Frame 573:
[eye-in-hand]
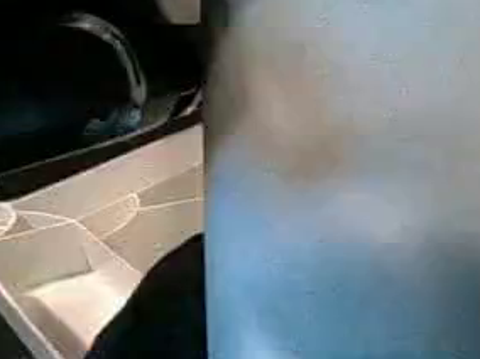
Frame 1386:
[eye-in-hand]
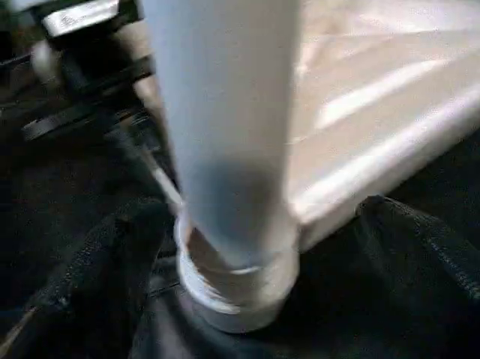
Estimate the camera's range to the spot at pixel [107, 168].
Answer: About 9.0 in.
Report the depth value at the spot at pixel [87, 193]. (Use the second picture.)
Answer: Roughly 8.4 in.
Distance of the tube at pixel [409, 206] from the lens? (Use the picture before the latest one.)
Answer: Somewhere near 2.4 in.
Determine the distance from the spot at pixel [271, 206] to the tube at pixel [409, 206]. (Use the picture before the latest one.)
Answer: They're about 0.5 in apart.
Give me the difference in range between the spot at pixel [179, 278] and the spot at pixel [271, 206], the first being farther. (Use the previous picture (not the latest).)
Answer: Roughly 0.8 in.
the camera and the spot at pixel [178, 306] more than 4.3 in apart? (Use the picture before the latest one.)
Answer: No.
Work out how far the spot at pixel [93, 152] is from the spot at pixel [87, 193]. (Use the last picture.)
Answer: approx 1.8 in
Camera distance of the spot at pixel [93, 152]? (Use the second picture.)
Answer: About 9.5 in from the camera.
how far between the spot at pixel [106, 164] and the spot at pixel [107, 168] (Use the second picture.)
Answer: About 0.2 in apart.
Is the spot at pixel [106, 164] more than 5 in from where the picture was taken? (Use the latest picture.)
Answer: Yes.
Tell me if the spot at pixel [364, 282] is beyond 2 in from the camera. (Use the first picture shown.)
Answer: Yes.
